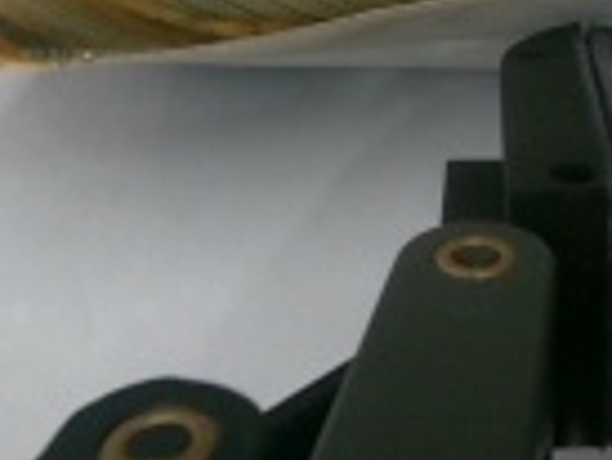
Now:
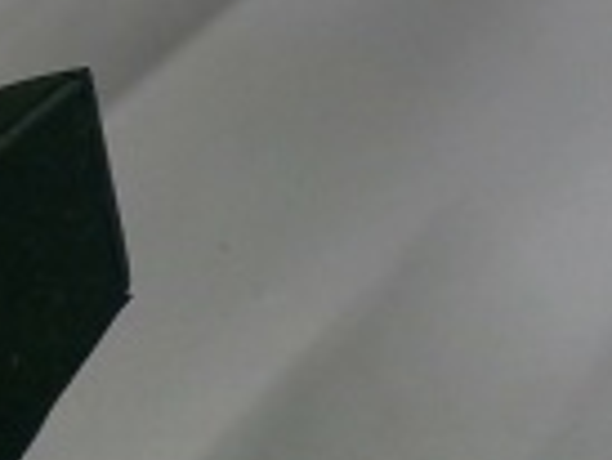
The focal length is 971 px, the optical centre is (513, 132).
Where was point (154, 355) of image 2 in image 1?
out of view
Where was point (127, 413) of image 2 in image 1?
out of view
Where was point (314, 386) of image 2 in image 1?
out of view
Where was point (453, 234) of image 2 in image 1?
out of view
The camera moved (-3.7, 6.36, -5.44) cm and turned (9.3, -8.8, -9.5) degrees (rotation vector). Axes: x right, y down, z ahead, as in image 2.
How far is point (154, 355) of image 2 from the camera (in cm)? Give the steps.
Same point in image 1: out of view, so can't triangulate
Estimated depth: about 12.7 cm
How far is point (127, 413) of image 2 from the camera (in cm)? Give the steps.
Same point in image 1: out of view, so can't triangulate
Estimated depth: about 12.3 cm
